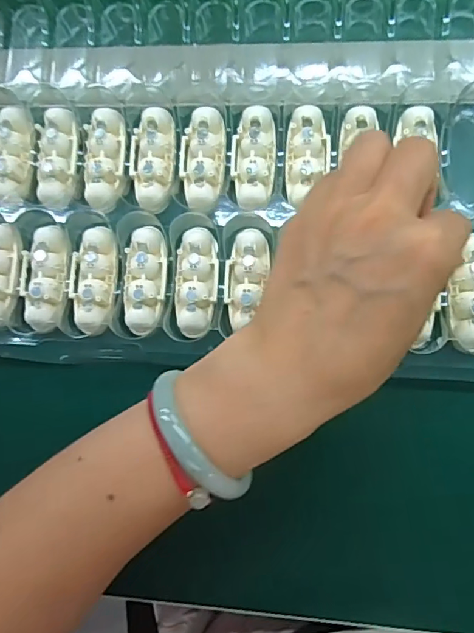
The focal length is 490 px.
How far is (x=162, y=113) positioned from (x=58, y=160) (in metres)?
0.070

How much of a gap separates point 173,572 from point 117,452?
10.1 cm

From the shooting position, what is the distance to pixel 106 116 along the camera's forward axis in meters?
0.299

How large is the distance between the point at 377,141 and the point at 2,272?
0.751 feet

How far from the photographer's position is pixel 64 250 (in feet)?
0.985

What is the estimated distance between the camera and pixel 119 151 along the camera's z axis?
301mm

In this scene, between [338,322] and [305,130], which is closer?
[338,322]

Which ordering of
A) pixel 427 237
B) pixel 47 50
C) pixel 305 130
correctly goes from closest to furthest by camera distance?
pixel 427 237, pixel 305 130, pixel 47 50

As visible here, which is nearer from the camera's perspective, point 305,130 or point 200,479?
point 200,479

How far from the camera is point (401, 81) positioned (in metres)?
0.295

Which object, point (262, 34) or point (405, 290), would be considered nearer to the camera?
point (405, 290)

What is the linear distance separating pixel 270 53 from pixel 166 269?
0.498 feet

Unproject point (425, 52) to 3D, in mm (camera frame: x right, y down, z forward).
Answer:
(114, -159, 296)

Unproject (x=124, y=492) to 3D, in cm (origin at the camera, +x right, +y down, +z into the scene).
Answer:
(-4.5, 7.0, 19.4)

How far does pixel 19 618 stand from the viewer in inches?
7.72

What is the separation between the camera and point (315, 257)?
19.0cm

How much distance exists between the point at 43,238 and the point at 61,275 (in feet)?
0.078

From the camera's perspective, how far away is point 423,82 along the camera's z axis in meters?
0.294

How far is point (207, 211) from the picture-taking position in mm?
289

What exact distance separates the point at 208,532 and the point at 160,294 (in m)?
0.138

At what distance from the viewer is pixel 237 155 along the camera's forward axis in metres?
0.295

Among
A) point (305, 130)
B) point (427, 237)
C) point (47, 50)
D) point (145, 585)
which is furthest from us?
point (47, 50)

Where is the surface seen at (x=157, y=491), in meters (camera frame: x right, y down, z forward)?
(-0.031, 0.069, 0.193)
